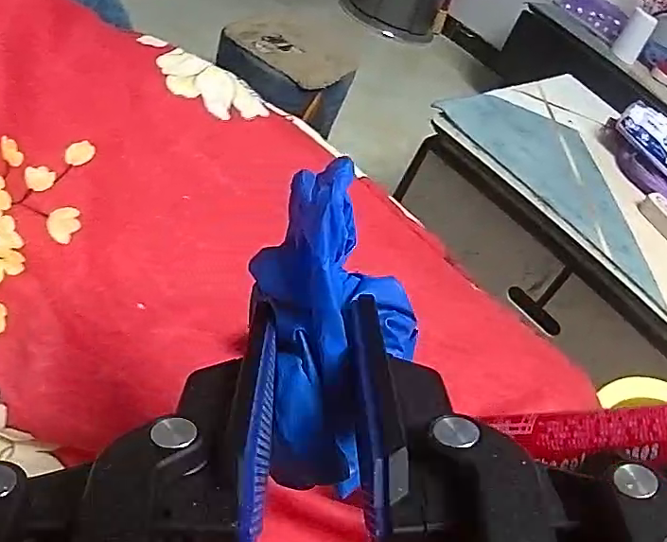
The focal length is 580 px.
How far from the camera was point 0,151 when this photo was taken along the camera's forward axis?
0.860ft

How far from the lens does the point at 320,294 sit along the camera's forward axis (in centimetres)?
10.9

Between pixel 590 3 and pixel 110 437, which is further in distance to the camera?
pixel 590 3

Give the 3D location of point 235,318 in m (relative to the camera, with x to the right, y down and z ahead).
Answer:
(-0.046, 0.023, 0.270)

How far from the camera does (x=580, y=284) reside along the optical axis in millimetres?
807

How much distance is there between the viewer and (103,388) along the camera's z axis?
0.715 feet

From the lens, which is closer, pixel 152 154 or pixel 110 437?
pixel 110 437

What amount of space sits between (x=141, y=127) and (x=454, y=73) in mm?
2094

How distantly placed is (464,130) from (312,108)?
48.8 cm

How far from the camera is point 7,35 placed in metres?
0.317

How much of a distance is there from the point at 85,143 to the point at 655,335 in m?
0.765

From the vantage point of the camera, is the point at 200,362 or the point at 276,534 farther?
the point at 200,362

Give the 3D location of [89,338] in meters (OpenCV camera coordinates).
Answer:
(-0.102, 0.031, 0.230)

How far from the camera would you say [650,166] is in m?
0.997

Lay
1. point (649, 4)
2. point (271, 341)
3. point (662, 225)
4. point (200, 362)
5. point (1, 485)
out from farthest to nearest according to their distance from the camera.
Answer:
point (649, 4)
point (662, 225)
point (200, 362)
point (271, 341)
point (1, 485)

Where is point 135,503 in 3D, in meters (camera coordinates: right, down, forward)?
(-0.023, 0.029, 0.065)

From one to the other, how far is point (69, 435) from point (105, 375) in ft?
0.109

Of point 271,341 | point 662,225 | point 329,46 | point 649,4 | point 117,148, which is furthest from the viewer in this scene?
point 649,4

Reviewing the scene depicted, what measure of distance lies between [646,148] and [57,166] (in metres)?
1.041

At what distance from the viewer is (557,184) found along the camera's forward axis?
858mm

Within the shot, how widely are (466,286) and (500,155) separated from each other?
55.7cm

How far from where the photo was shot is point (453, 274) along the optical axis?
356 millimetres

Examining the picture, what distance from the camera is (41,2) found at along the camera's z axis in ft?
1.203
